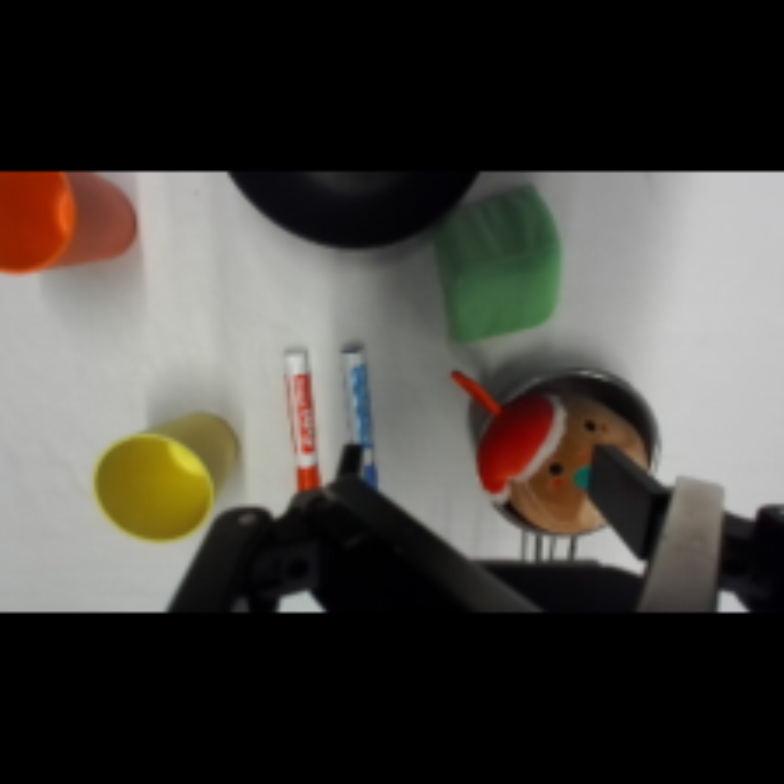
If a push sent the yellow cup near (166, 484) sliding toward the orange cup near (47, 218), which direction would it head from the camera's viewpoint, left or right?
Left
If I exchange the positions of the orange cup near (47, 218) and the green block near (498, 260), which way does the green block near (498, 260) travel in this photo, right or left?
Left
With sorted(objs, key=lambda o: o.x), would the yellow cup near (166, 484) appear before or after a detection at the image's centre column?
Before
